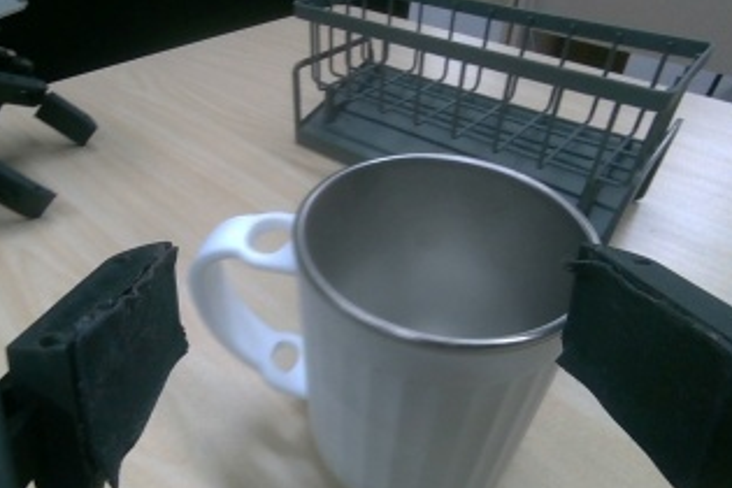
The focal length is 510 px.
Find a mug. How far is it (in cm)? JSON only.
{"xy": [428, 249], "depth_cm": 19.6}
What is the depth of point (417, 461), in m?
0.152
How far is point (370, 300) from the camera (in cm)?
19.9
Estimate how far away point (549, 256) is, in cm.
16.6
